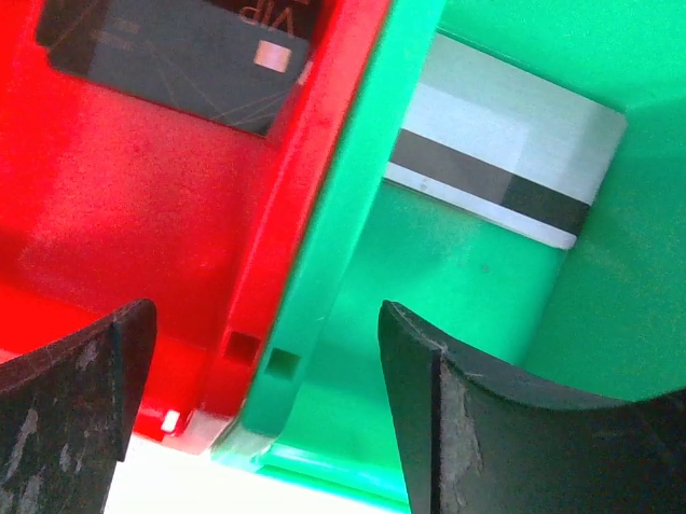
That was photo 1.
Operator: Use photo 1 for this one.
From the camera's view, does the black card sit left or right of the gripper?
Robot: Left.
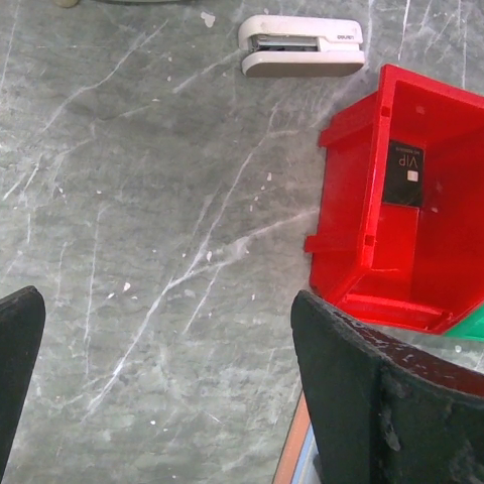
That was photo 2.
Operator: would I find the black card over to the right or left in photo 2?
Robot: Right.
